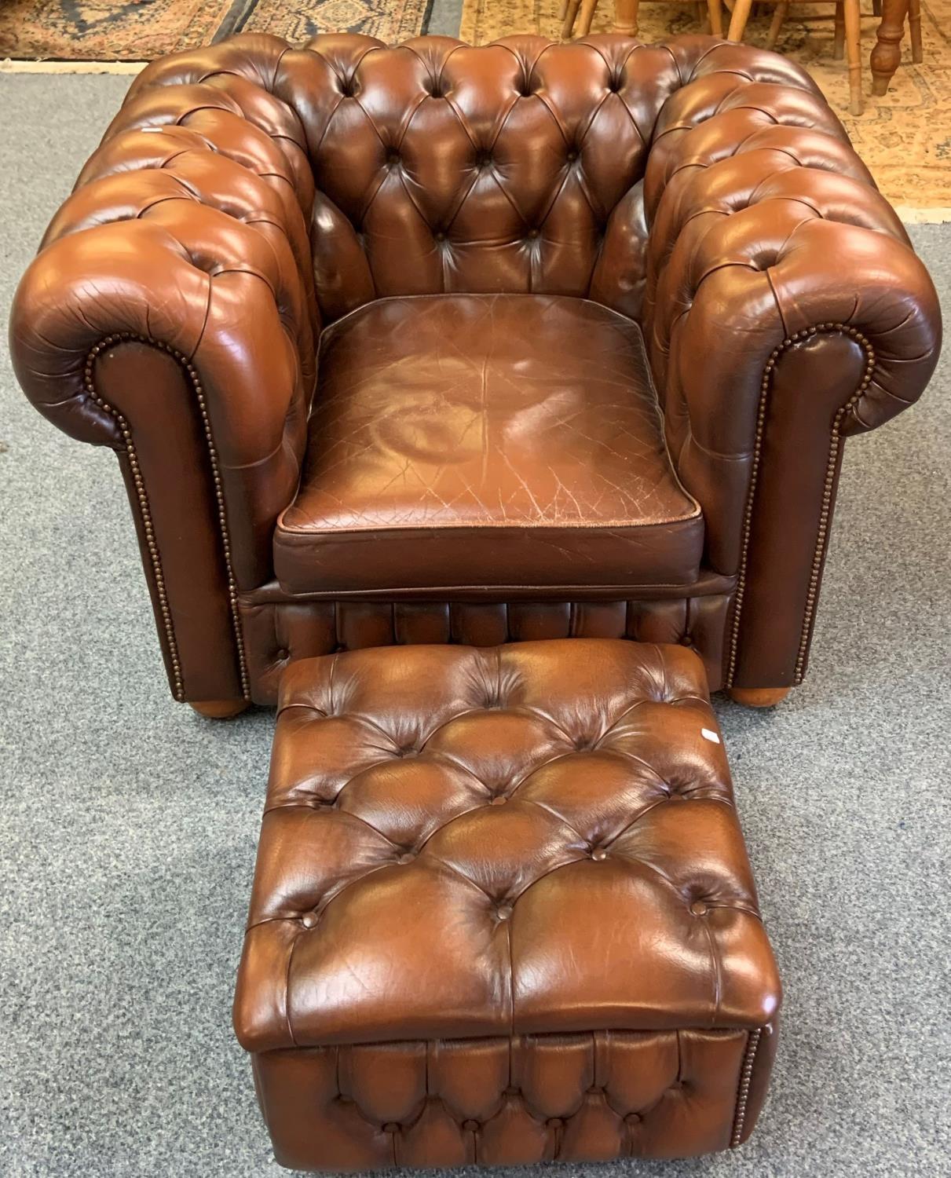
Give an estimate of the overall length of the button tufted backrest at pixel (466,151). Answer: 0.92 meters
